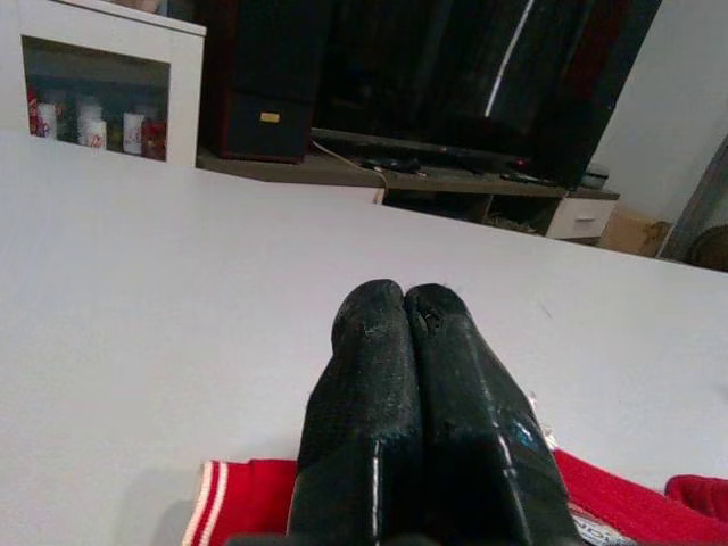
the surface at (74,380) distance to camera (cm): 23.7
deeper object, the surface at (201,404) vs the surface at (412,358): surface at (201,404)
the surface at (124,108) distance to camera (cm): 97.5
